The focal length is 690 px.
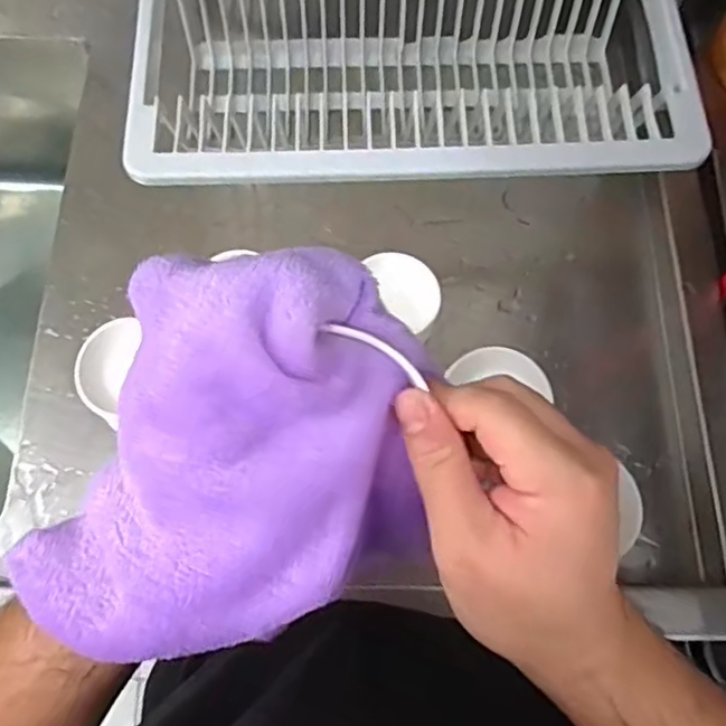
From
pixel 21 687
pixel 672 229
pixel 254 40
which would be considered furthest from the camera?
pixel 254 40

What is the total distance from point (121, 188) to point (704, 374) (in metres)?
0.55

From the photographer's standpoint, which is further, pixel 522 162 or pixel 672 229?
pixel 672 229

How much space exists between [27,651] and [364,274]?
8.53 inches

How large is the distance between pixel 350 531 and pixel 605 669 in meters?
0.11

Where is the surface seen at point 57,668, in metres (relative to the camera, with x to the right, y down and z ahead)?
(-0.130, 0.129, 0.302)

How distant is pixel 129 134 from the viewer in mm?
547

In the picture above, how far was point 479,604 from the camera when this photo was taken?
0.873ft

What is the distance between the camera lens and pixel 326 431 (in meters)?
0.26

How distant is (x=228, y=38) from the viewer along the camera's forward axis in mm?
683

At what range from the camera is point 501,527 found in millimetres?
262

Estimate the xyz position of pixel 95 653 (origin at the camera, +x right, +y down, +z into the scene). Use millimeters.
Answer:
(-106, 115, 281)

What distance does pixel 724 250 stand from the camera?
0.63 metres

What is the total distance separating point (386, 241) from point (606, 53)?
12.13 inches

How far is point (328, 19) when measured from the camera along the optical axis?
672 millimetres

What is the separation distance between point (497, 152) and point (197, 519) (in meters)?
0.40

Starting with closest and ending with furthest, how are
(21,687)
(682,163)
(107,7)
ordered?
(21,687) → (682,163) → (107,7)

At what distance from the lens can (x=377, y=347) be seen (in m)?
0.28

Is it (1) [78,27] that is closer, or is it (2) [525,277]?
(2) [525,277]

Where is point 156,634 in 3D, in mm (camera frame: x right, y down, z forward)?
(-81, 105, 275)

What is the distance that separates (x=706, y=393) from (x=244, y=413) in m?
0.47

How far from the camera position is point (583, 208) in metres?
0.69

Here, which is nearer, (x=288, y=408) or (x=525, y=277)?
(x=288, y=408)
